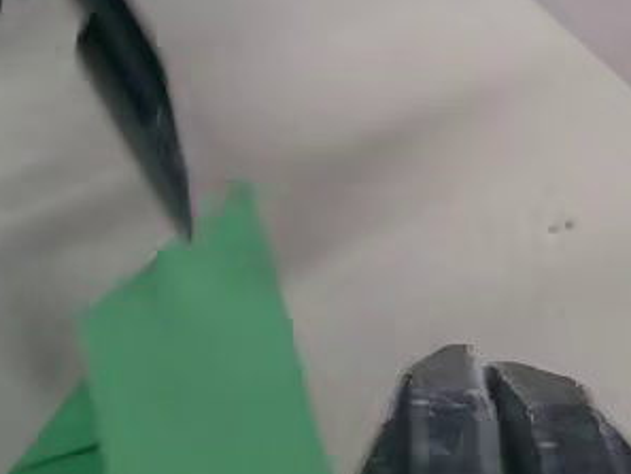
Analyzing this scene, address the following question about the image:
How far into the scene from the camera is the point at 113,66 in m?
0.21

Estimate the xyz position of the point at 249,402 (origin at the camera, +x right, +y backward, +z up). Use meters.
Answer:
(-0.016, -0.207, -0.041)

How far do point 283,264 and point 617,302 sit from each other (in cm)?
9.3

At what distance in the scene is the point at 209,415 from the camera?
0.21 meters

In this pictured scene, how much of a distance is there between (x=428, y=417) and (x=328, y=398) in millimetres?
134

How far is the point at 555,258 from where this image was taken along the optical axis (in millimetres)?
234

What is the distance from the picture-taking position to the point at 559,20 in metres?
0.30

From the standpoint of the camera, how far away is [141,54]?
216 mm

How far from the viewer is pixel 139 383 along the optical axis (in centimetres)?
21.1

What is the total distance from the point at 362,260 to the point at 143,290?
0.06 meters

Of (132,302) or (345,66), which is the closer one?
(132,302)

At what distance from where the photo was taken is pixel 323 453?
0.653 ft

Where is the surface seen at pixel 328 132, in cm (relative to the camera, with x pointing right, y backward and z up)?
(0.5, -26.3, 3.2)

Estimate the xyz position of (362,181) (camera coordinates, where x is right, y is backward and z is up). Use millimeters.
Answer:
(14, -250, 16)

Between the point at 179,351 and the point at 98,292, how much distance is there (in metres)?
0.03

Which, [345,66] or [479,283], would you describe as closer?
[479,283]

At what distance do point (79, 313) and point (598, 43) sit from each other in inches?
7.80

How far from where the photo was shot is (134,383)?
0.694ft

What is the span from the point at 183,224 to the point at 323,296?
4.1cm

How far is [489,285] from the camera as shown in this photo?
0.746 feet
